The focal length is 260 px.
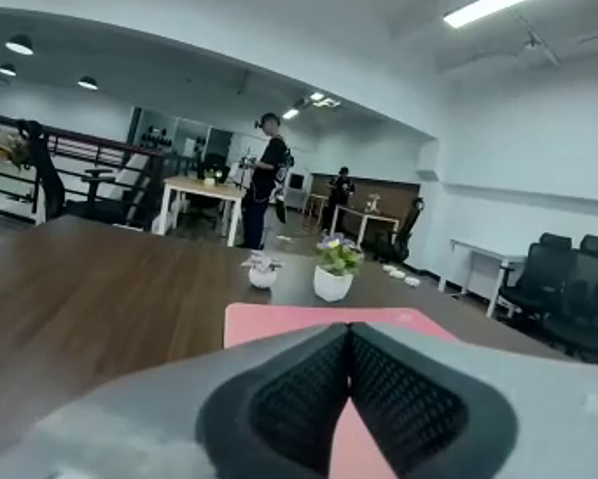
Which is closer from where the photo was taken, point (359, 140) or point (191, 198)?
point (191, 198)

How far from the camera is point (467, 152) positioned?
9.219 ft

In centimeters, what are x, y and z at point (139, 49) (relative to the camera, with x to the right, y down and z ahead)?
(-318.4, -338.6, 385.7)

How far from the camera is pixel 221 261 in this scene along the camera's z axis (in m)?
0.71

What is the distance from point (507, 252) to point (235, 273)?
2.92 meters

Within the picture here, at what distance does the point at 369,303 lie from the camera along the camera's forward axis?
24.93 inches

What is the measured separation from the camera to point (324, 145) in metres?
5.34

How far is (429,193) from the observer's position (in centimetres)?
342.0

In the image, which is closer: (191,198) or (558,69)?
(558,69)

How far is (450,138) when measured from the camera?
3075 millimetres

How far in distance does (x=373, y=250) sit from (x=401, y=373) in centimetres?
325.6

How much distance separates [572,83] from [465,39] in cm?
135.4

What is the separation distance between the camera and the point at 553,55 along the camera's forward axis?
1.50 meters

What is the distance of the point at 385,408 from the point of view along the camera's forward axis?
0.09 m

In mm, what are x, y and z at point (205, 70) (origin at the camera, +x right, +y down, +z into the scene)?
(-1892, -3119, 4291)

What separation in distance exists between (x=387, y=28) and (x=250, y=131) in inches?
125.68

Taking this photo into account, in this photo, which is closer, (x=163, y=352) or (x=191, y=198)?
(x=163, y=352)

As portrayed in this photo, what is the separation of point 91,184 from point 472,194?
384.4 cm

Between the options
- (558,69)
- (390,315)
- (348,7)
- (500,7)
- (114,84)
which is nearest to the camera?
(390,315)

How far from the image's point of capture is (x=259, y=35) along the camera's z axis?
87.71 inches

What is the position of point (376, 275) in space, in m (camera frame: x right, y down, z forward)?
(0.255, 0.124, 0.858)

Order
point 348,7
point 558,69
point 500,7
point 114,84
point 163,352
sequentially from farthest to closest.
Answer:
point 114,84
point 348,7
point 558,69
point 500,7
point 163,352

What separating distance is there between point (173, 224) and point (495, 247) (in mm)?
3927
